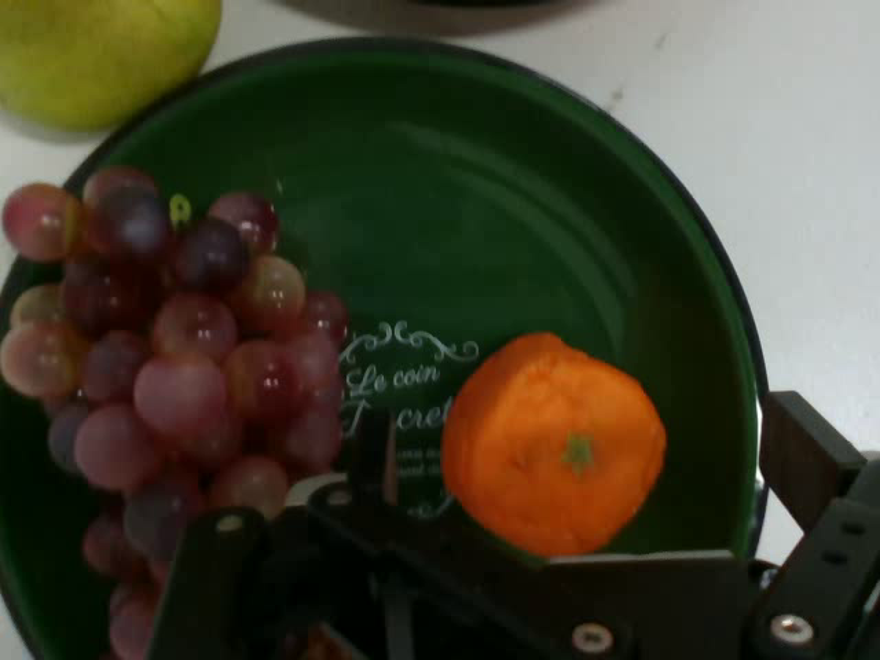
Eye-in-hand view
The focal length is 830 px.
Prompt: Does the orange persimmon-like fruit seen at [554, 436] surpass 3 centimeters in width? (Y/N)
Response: Y

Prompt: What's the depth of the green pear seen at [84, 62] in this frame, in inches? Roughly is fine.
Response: about 9 inches

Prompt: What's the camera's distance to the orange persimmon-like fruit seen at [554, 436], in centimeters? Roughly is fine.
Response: about 21 centimeters

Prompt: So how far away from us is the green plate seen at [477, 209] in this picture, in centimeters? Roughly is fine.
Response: about 25 centimeters

